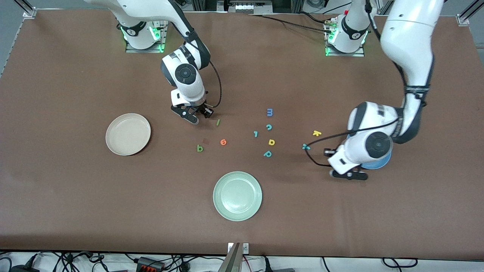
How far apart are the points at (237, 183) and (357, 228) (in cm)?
51.3
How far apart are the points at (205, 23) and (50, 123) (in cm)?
89.5
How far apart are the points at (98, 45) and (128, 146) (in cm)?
59.2
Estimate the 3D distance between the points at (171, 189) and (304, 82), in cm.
79.3
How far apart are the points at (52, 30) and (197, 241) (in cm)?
131.8
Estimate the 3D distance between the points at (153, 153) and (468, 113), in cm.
145.9
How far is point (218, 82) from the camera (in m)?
1.213
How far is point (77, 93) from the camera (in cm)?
118.9
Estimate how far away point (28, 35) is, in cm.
129.5
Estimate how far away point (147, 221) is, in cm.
99.8
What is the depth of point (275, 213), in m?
1.010
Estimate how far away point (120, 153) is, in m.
1.084
